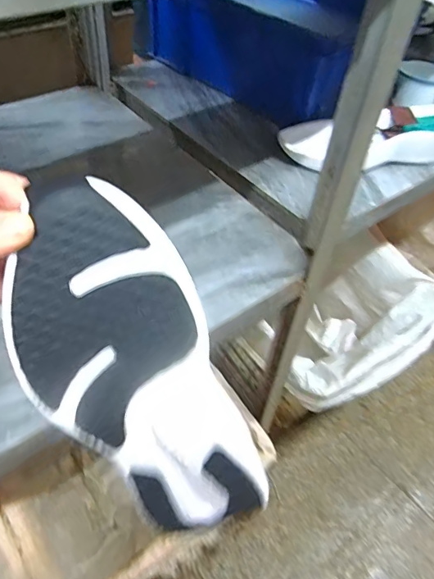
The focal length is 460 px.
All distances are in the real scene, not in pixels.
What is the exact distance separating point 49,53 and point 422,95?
116.5cm

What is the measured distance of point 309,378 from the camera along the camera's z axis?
1.031m

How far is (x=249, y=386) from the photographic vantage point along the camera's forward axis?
1272 mm

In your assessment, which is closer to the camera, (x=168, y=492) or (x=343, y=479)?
(x=168, y=492)

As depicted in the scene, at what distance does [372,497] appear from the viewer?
1.374 metres

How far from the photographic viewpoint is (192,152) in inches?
32.62

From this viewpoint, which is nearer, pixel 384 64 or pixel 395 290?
pixel 384 64

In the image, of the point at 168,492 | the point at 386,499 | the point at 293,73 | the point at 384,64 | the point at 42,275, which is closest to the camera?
the point at 42,275

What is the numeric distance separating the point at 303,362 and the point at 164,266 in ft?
3.212

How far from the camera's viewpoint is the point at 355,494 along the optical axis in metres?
1.405

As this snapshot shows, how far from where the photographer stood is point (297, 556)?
124.5 centimetres

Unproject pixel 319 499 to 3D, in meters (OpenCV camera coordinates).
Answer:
(0.306, 0.624, 1.365)

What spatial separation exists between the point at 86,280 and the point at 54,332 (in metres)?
0.034

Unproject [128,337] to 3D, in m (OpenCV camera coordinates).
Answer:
(-0.050, 0.027, 0.254)

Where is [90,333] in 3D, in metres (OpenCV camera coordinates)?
(-0.069, 0.024, 0.249)

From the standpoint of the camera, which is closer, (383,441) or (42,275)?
(42,275)

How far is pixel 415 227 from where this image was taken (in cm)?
171.9

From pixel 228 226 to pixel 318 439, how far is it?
103.3cm

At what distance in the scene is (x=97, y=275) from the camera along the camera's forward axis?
24.0 centimetres

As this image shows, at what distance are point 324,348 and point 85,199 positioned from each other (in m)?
1.187

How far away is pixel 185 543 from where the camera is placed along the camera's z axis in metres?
0.839

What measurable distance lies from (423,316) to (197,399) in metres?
1.023

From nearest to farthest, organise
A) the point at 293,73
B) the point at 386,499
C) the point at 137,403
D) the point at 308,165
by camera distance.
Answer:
1. the point at 137,403
2. the point at 308,165
3. the point at 293,73
4. the point at 386,499
